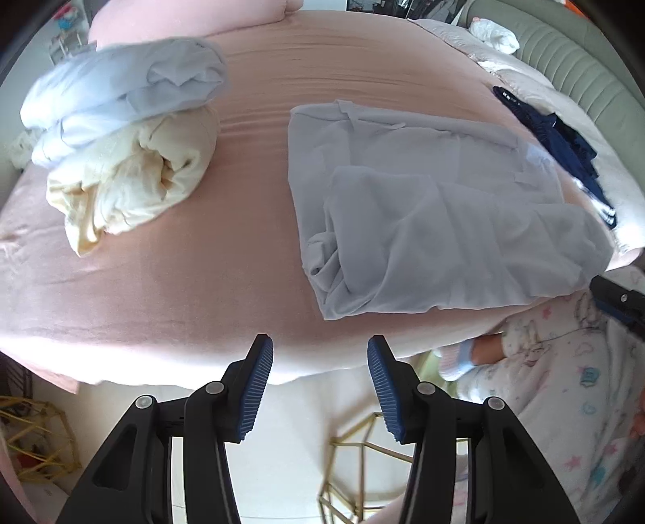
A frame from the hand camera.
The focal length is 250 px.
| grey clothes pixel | (435, 214) |
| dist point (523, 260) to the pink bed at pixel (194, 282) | 24.3 cm |
